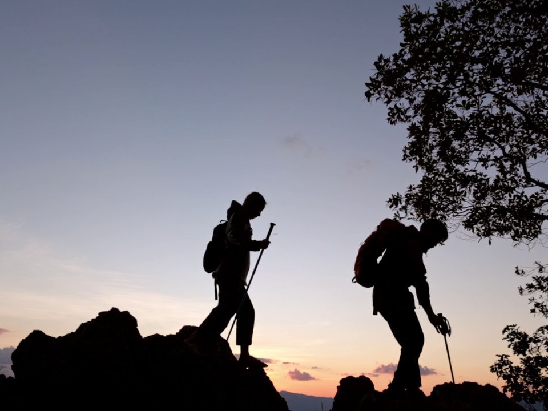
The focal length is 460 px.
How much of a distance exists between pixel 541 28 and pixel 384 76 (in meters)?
3.97

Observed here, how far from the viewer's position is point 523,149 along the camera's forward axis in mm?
12145

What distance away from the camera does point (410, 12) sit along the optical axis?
10.9 meters

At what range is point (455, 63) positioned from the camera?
11.0m

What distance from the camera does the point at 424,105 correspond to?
1124 centimetres

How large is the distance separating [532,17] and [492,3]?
1.03 metres

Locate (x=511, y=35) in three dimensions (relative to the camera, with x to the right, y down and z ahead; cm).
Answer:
(582, -419, 1099)

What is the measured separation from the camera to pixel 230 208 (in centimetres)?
656

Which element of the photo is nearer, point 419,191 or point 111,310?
point 111,310

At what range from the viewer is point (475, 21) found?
10933 millimetres

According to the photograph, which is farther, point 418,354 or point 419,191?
point 419,191

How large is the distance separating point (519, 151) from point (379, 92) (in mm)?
4309

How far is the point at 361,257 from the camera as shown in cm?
604

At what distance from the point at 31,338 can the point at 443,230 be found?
16.1ft

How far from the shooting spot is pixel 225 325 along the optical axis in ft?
19.7

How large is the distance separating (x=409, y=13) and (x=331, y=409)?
9107mm

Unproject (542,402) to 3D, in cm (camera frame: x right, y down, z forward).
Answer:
(783, 577, 1301)

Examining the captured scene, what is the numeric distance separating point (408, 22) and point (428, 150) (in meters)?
3.27

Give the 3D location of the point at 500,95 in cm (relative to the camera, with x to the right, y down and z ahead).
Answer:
(594, -290, 1177)

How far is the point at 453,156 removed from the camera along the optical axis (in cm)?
1188
